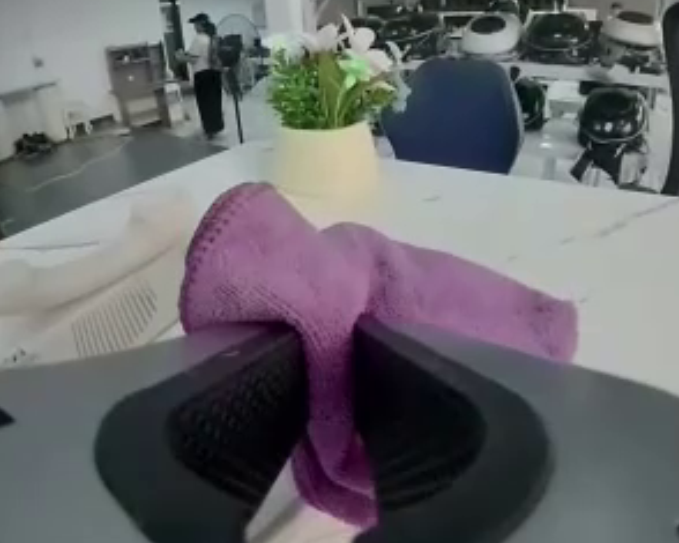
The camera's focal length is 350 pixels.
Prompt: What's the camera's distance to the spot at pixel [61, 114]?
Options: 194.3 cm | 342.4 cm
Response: 342.4 cm

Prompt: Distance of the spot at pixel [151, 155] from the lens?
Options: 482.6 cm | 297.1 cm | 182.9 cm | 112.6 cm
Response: 297.1 cm

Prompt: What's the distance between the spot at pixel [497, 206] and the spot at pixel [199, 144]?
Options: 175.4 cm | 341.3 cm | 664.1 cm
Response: 341.3 cm

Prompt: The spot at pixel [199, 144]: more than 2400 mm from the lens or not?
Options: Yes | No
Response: Yes

